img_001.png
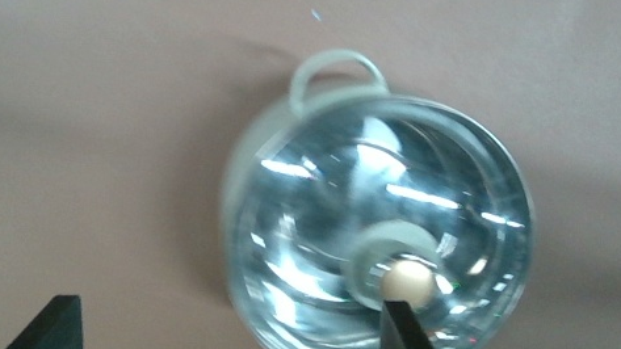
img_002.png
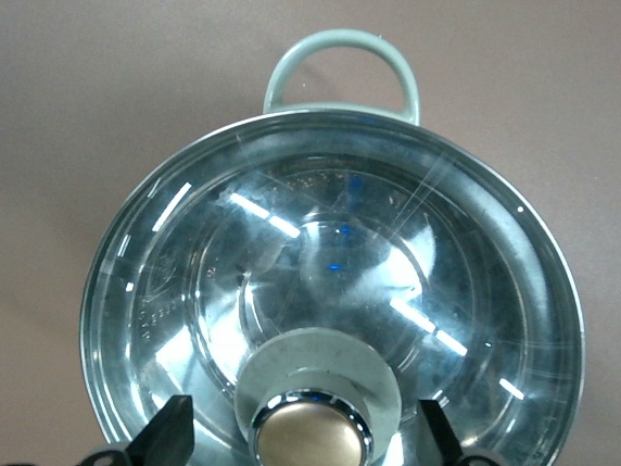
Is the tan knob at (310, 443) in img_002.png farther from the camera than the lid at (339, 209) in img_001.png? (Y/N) N
